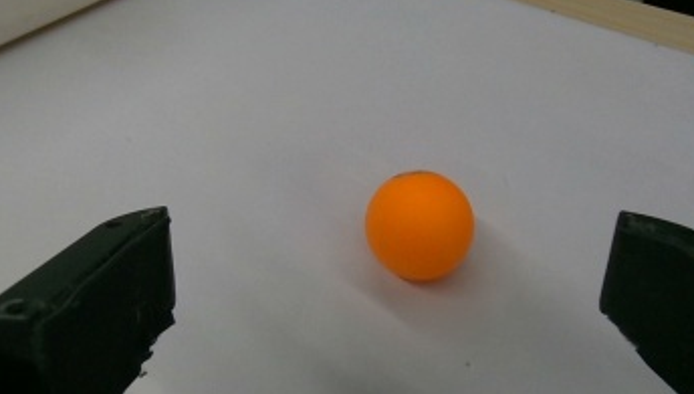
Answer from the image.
the depth at the ball near (420,225) in mm? No need to be exact. 152
the depth at point (216,95) in mm? No need to be exact. 242
the depth at point (682,318) in mm? No need to be exact. 75
